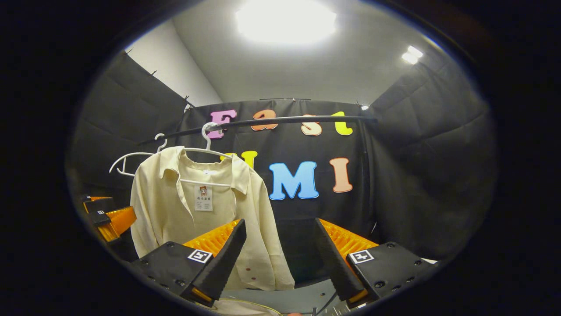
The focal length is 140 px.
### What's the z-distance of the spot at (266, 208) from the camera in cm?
41.9 centimeters.

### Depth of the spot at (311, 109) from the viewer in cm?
116.2 centimeters.

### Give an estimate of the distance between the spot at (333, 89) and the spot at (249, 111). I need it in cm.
209.2 centimeters.

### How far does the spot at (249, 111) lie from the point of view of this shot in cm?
114.4 centimeters.

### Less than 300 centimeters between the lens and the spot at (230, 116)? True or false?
True.

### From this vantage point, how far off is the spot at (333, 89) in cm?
232.7 centimeters.

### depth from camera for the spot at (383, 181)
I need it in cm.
81.1 centimeters.

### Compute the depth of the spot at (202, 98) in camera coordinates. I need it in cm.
202.0 centimeters.

